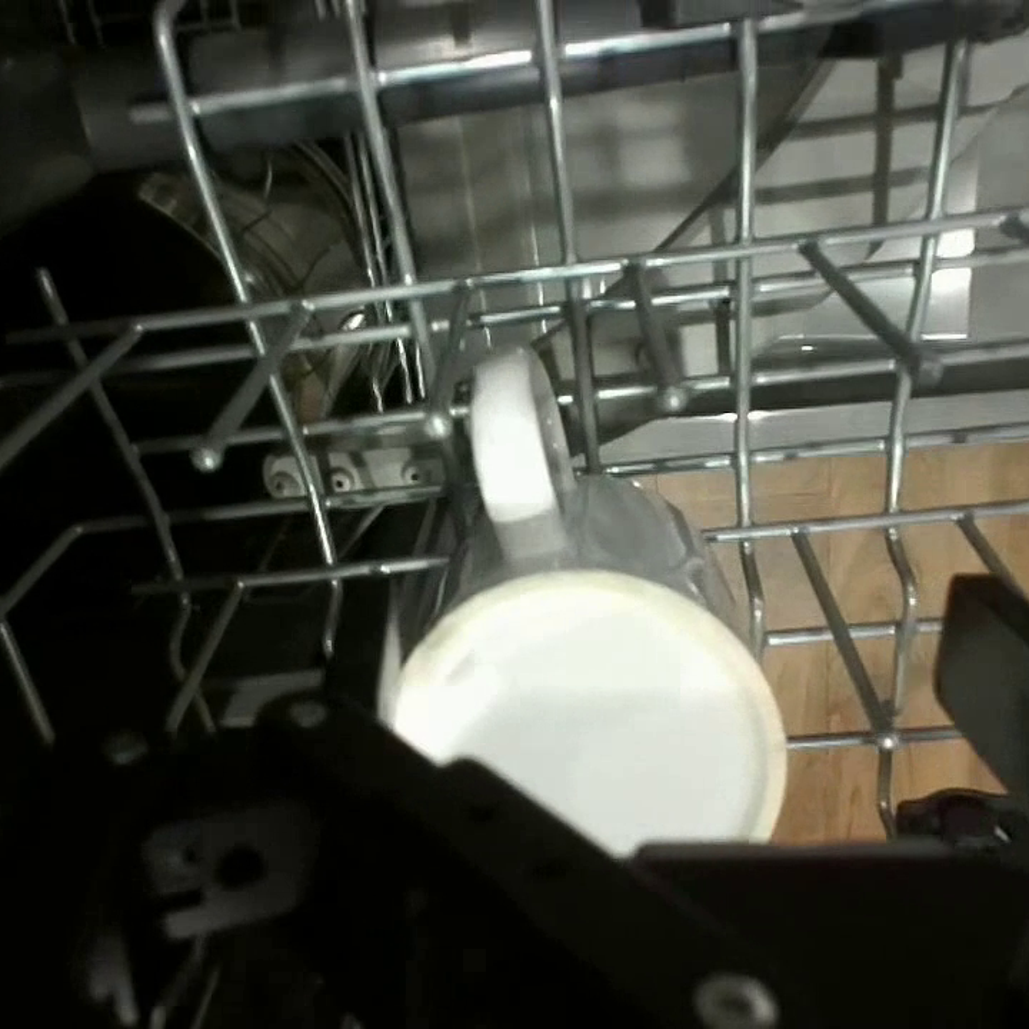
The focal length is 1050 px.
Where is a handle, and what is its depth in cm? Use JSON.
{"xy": [515, 423], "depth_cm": 20.9}
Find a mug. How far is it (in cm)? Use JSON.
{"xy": [579, 680], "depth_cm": 19.9}
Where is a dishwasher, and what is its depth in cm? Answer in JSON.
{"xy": [941, 216], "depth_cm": 24.0}
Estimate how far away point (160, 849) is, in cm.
10.4
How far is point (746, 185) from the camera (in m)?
0.237
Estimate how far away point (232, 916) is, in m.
0.115
